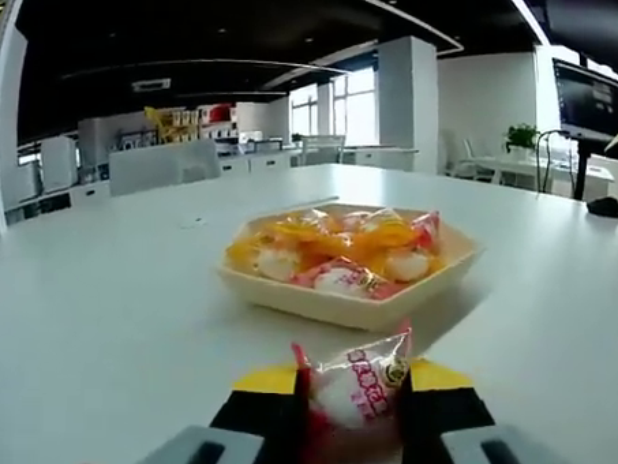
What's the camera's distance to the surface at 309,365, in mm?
94mm
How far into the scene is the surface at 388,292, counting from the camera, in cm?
16.3cm
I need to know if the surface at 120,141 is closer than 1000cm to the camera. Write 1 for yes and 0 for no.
1
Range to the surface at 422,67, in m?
3.608m
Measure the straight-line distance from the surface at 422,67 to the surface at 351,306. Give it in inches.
180.9in
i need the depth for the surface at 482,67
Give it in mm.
3540mm
